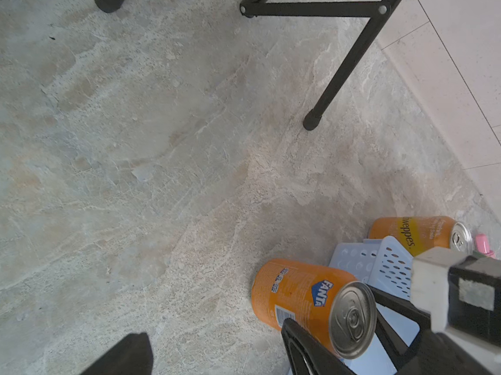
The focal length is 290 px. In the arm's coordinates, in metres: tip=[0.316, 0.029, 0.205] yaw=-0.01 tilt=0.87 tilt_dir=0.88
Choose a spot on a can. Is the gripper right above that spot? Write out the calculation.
Can: at (318, 295)
Where the gripper would land: (150, 274)
Gap right in the picture ≈ 0.098 m
Gap up in the picture ≈ -0.012 m
Picture right, in the arm's axes = (cos(yaw), sin(yaw)) = (cos(-0.01), sin(-0.01)) = (1.000, -0.010)
Picture up, in the arm's axes = (-sin(yaw), cos(yaw)) = (0.010, 1.000)
Move = gap right × picture right + gap up × picture up = 0.098 × (1.000, -0.010) + (-0.012) × (0.010, 1.000) = (0.098, -0.013) m
Target = tip + move = (0.316, 0.029) + (0.098, -0.013) = (0.414, 0.016) m
Distance to move = √(0.098² + (-0.013)²) = 0.099 m
Lined up (within 0.02 m)? 0.099 ≥ 0.02, so no
